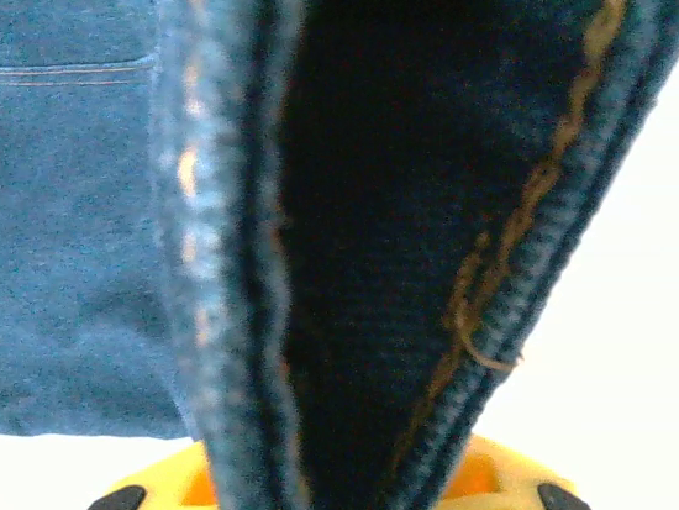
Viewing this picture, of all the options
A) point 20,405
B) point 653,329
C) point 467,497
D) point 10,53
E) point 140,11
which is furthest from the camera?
point 20,405

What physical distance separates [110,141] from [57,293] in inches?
3.72

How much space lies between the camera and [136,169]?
0.848 feet

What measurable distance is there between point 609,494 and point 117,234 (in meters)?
0.268

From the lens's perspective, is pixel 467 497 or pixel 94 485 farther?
pixel 94 485

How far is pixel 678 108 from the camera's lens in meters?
0.182

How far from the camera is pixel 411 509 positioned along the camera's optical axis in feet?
0.193

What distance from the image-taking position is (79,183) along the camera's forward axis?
10.61 inches

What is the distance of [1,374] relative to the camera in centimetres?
30.1

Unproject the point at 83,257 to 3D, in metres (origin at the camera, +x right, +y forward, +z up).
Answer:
(-0.146, 0.270, -0.001)

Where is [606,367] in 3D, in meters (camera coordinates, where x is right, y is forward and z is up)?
(0.110, 0.202, -0.046)

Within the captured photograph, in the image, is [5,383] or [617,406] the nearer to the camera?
[617,406]

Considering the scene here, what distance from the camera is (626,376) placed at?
20.0cm

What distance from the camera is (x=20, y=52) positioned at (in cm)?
27.3

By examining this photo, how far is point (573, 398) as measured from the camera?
208mm

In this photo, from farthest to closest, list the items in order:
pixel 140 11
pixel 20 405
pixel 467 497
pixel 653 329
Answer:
pixel 20 405 > pixel 140 11 > pixel 653 329 > pixel 467 497

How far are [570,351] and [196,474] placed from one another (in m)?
0.182

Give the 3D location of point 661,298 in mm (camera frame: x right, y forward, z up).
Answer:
(126, 192, -17)

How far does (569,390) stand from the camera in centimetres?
20.8

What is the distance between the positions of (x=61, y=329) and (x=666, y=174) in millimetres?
310

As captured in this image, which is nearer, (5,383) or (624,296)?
(624,296)

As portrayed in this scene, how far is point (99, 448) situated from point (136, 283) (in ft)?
0.397

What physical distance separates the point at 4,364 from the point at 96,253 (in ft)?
0.352
